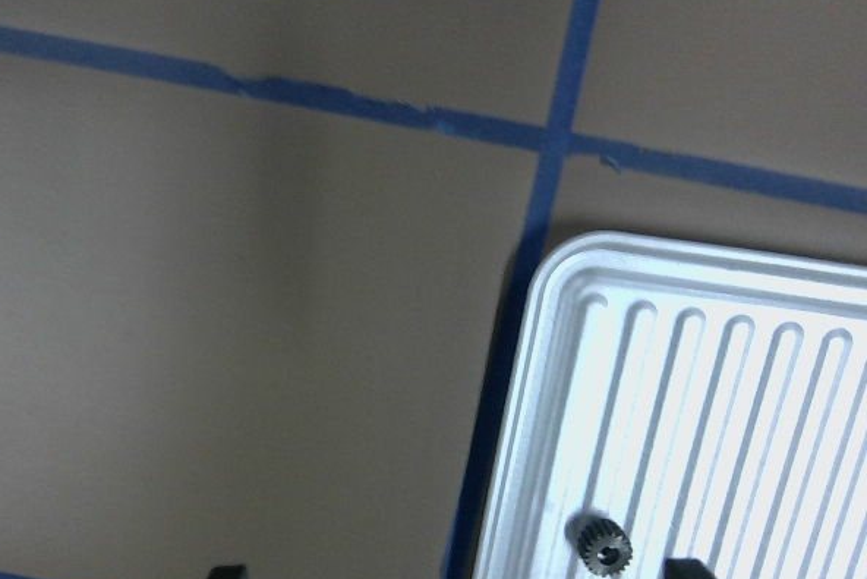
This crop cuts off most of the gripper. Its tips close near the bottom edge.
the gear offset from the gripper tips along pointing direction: 130 millimetres.
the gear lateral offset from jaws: 76 millimetres right.
